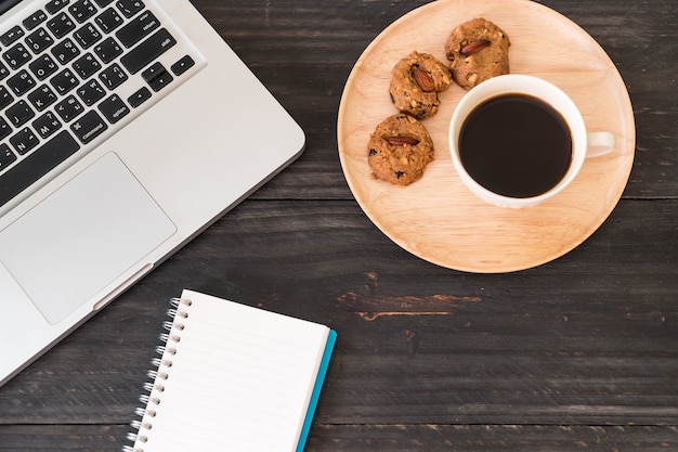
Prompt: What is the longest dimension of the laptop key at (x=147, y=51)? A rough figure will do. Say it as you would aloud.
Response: Four centimetres

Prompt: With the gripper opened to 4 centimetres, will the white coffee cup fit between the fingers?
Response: Nope

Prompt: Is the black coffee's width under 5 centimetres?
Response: Nope

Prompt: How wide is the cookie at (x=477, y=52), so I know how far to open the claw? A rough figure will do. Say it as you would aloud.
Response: Five centimetres

